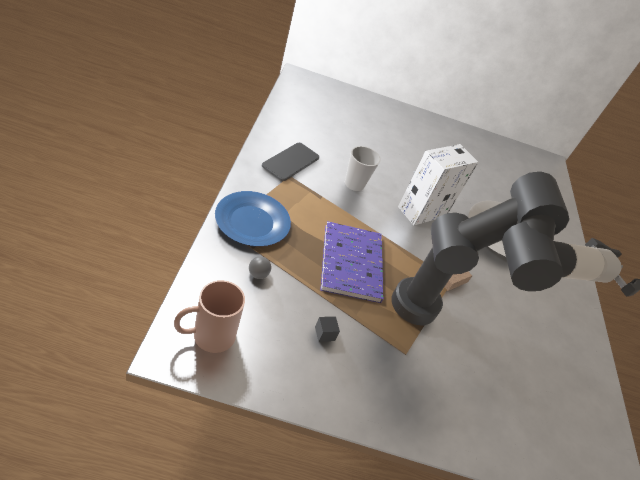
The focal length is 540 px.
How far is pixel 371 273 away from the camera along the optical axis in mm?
1078

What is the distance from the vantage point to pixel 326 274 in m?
1.045

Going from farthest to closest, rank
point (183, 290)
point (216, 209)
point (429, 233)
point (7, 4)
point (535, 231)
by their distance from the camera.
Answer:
point (7, 4) → point (429, 233) → point (216, 209) → point (183, 290) → point (535, 231)

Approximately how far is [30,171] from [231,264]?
1557 millimetres

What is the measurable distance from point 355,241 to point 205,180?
1.422 meters

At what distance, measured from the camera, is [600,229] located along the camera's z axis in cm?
292.5

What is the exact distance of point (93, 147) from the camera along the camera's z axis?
2.355m

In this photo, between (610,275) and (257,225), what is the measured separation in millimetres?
652

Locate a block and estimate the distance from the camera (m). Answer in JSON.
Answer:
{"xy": [327, 329], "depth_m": 0.940}

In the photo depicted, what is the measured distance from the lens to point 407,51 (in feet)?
4.927

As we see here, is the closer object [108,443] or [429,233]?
[429,233]

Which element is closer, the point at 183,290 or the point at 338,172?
the point at 183,290

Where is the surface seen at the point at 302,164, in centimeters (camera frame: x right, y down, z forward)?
(-4.1, -17.9, 126.8)

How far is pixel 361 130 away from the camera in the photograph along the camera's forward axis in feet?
4.754

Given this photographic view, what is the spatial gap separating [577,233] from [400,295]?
631 mm

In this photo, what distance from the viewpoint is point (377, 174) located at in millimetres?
1334

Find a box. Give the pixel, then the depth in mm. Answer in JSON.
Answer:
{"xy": [437, 183], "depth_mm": 1145}

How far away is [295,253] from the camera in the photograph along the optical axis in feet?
3.550

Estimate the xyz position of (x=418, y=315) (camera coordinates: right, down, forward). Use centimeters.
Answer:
(18.6, 14.3, 101.2)
